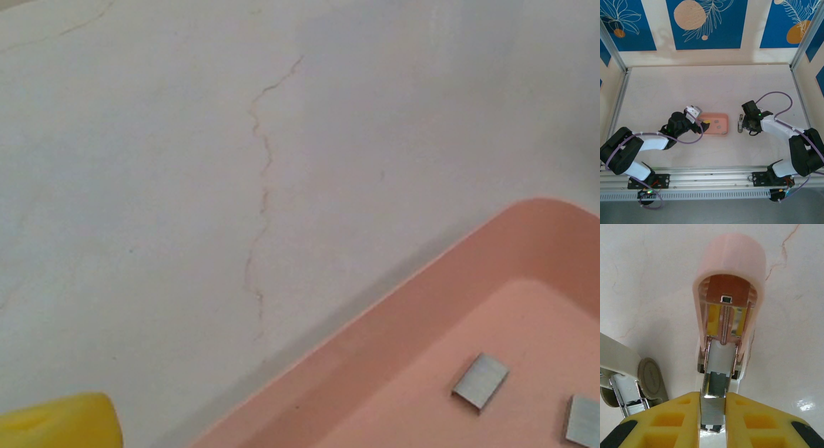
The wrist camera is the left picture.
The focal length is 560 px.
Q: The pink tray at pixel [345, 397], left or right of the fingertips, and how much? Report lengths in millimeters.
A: left 12 millimeters
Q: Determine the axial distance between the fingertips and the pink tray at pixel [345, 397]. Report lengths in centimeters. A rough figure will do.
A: 8 centimeters
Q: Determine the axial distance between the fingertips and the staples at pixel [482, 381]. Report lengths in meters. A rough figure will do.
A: 0.09 meters
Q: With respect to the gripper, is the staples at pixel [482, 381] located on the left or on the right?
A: right
